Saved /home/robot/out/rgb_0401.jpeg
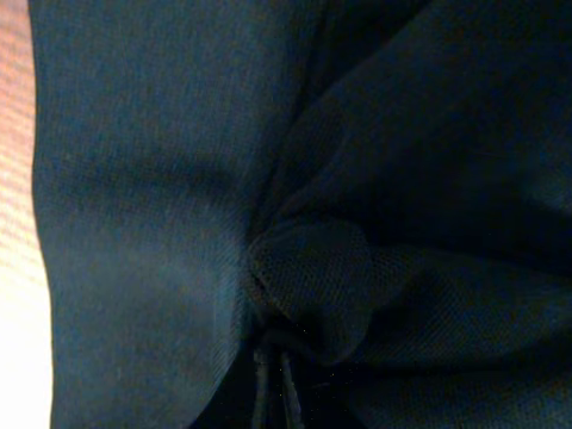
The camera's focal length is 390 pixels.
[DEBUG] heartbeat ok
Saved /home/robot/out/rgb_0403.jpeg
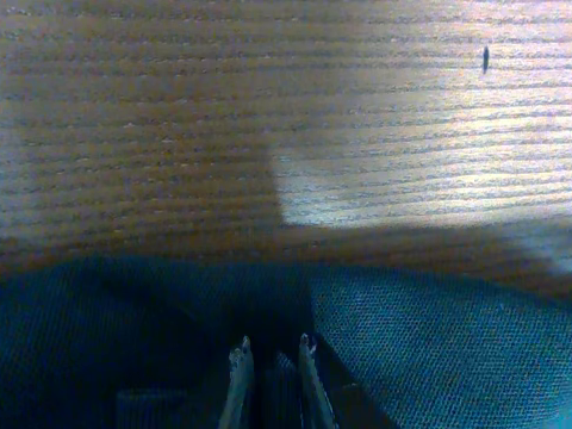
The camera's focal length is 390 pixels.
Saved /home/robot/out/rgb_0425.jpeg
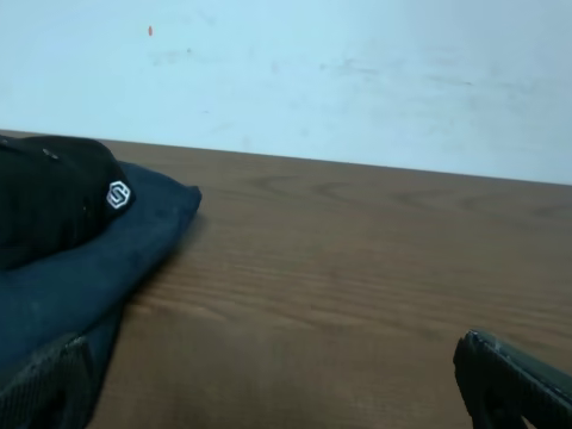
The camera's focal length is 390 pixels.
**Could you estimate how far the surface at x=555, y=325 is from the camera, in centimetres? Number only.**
35.1

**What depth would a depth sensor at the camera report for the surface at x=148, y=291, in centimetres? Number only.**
33.5

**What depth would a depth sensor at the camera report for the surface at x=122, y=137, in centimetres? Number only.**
61.7

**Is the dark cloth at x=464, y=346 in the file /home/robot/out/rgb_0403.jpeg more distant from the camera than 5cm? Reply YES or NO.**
YES

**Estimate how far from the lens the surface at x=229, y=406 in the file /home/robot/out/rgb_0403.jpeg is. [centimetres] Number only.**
6.7

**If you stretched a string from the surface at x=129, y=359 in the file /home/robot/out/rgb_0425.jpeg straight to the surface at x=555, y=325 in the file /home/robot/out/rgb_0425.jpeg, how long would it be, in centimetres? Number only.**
36.4

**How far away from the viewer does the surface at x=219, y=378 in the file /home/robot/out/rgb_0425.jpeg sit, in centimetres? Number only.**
27.0

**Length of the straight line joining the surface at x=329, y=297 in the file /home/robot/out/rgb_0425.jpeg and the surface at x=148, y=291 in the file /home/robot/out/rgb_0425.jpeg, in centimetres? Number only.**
16.1

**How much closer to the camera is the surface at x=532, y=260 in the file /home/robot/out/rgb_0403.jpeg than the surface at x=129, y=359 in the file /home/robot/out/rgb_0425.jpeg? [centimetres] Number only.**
14.9

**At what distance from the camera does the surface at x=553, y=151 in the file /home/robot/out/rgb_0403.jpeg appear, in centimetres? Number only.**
11.5

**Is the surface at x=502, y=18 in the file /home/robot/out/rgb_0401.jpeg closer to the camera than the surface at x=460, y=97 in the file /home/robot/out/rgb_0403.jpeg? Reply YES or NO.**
YES

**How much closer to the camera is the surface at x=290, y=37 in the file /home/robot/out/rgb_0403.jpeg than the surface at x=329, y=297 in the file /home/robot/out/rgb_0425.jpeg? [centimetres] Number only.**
26.4

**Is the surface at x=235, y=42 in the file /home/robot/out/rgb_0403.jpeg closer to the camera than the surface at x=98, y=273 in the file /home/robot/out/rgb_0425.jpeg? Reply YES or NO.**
YES

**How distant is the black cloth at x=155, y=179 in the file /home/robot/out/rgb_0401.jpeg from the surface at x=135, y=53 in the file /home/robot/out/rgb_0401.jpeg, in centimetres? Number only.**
3.2

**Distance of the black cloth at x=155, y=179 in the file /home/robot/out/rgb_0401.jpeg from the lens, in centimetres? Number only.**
10.6

